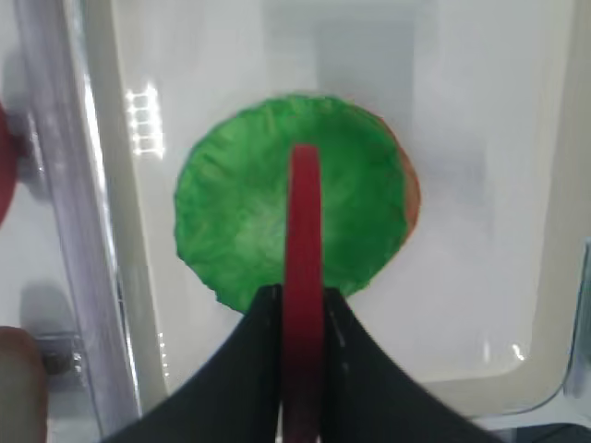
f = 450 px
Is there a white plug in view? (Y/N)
N.
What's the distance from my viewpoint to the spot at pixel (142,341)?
About 25.9 cm.
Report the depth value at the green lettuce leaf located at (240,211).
About 22.6 cm.
